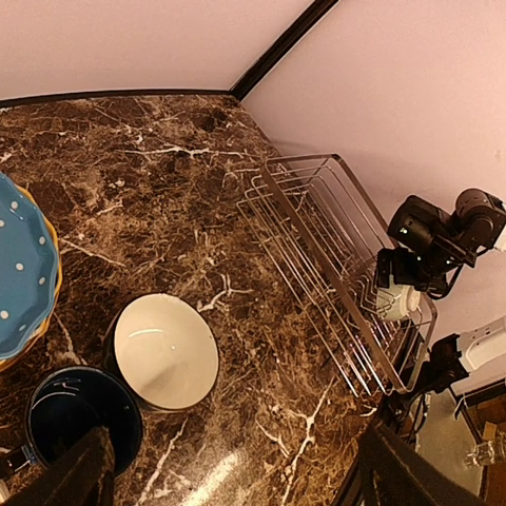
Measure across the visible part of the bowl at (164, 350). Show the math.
True size ≈ 11.1 cm
Edge pixels: (123, 309), (205, 396)
Size in the image = √((205 - 123)² + (396 - 309)²) = 120 px
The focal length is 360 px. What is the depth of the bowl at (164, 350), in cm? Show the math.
Depth = focal length · true size / size in the image = 360 · 11.1 / 120 = 33.3 cm
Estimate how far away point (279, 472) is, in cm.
38.9
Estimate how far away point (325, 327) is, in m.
0.586
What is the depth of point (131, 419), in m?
0.250
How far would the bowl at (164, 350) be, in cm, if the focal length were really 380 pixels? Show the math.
Depth = focal length · true size / size in the image = 380 · 11.1 / 120 = 35.1 cm
